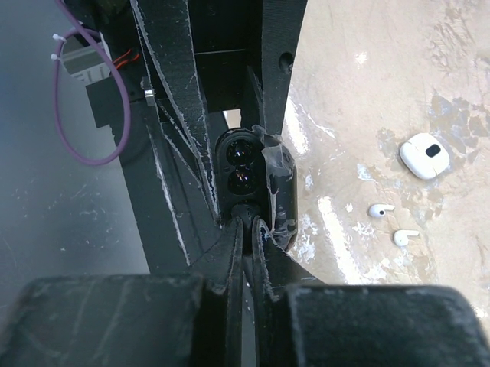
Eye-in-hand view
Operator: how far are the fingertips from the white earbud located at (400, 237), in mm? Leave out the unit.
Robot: 270
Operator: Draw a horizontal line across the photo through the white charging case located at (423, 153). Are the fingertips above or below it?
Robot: Below.
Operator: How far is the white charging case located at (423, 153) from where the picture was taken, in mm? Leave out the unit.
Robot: 351
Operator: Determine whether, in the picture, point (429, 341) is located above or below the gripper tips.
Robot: Below.
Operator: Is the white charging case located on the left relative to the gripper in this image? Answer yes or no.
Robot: No.
